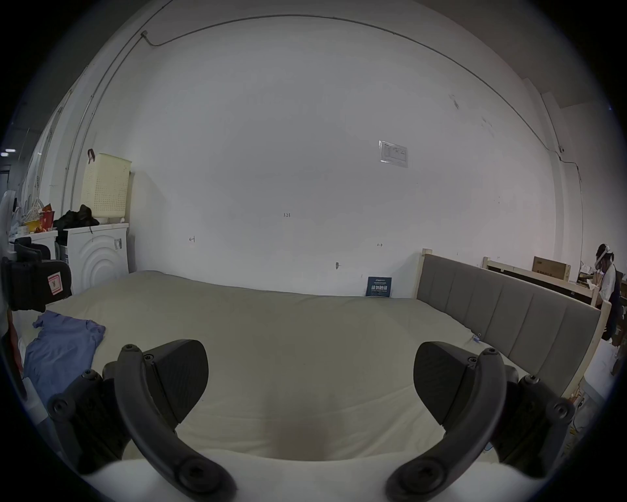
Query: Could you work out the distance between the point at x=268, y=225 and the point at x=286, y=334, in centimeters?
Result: 66.7 centimetres
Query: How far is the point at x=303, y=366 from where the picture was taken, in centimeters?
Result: 47.1 centimetres
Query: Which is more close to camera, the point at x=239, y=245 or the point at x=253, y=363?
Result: The point at x=253, y=363
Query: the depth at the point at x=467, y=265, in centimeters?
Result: 70.8 centimetres
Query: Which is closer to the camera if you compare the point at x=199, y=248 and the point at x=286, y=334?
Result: The point at x=286, y=334
